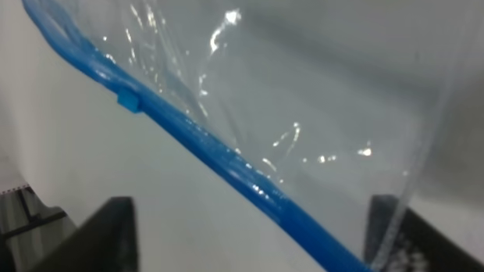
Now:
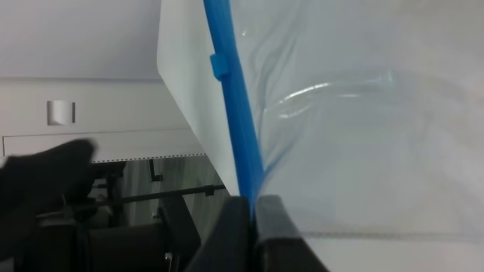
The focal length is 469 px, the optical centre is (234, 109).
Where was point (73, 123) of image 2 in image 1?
out of view
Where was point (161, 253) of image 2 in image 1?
out of view
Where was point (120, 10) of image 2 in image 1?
out of view
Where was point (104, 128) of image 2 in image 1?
out of view
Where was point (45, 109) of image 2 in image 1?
out of view
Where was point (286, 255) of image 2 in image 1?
on the gripper
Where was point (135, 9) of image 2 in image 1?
out of view
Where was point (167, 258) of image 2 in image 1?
out of view
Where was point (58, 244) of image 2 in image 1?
out of view
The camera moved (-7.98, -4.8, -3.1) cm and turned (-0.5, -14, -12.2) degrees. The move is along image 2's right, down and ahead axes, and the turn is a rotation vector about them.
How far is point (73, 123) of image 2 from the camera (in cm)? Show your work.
Same point in image 1: out of view, so can't triangulate
Estimated depth ≈ 122.7 cm
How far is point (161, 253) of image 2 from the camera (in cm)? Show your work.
Same point in image 1: out of view, so can't triangulate
Estimated depth ≈ 48.7 cm
